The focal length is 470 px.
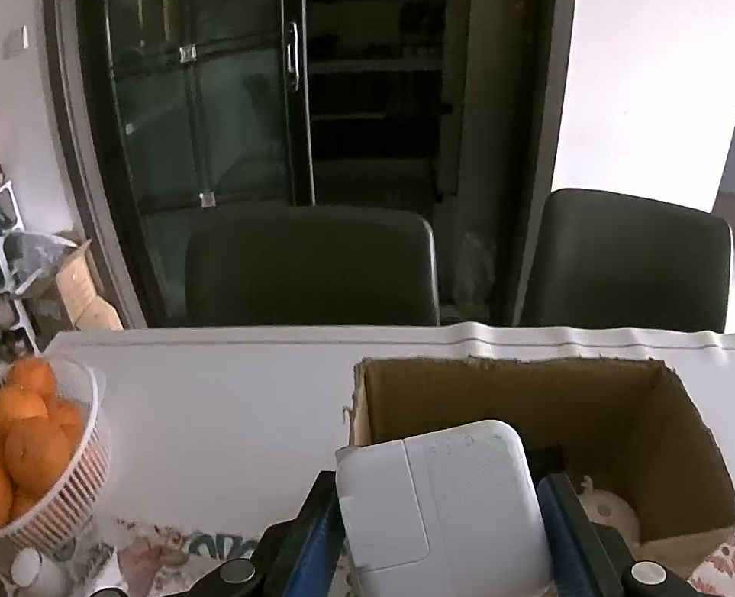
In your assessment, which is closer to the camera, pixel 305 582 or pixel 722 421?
pixel 305 582

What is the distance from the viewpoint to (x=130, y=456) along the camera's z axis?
0.448m

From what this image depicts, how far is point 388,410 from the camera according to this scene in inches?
13.45

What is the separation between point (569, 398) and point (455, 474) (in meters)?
0.269

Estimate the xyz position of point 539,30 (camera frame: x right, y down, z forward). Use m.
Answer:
(0.454, -0.801, 1.142)

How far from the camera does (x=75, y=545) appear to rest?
352 mm

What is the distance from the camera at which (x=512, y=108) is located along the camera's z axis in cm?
138.9

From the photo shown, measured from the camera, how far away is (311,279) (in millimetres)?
638

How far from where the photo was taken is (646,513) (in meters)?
0.304

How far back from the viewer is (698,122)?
111.2 cm

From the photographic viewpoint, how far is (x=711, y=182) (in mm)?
1215

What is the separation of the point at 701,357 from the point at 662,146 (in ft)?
3.201

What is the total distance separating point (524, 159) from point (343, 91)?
70.29 inches

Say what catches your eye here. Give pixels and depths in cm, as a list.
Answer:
- worktop [219, 397]: 51.4 cm
- cardboard box [669, 412]: 28.8 cm
- white power adapter [448, 527]: 8.7 cm

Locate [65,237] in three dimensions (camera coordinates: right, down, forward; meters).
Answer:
(-1.130, -0.265, 1.478)

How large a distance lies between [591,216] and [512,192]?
878 mm

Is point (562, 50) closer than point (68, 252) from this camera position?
Yes

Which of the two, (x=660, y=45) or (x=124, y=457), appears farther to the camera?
(x=660, y=45)
